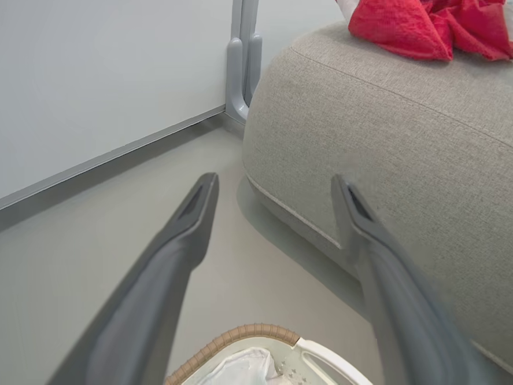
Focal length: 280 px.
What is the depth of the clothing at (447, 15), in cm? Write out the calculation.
Actual size ≈ 16.4 cm
Edges: (343, 15), (505, 15)
Size in pixels = 505 − 343 = 162 px
Distance = focal length × actual size / size in pixels = 280 × 16.4 / 162 = 28.3 cm
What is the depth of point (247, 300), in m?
0.429
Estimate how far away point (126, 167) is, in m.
0.601
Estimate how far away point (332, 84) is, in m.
0.324
